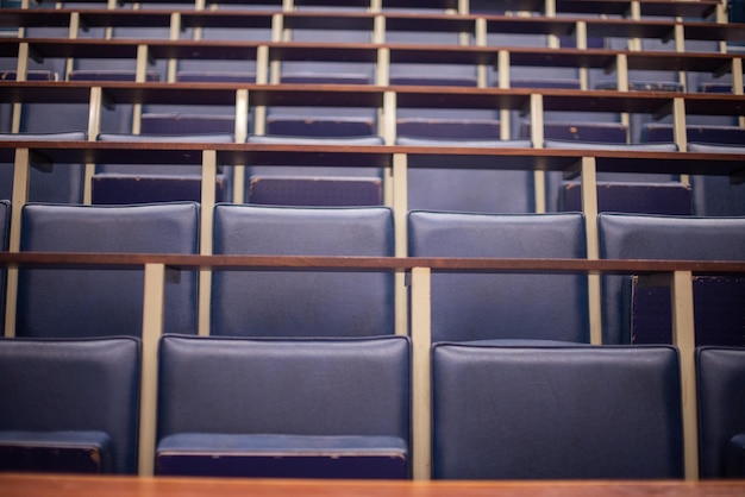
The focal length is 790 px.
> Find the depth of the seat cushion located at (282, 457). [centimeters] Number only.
150.6
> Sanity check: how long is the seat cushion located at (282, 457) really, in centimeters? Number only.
48.0
